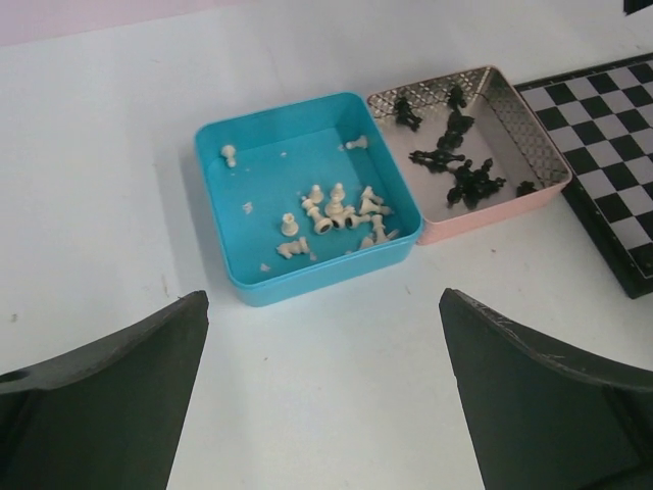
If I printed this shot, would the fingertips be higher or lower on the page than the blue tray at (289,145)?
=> Lower
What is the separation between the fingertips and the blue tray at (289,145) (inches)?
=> 13.5 inches
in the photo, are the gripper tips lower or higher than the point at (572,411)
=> Higher
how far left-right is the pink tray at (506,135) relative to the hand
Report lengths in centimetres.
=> Right 21.5 centimetres
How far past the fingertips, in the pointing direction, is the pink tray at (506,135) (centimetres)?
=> 32.5 centimetres
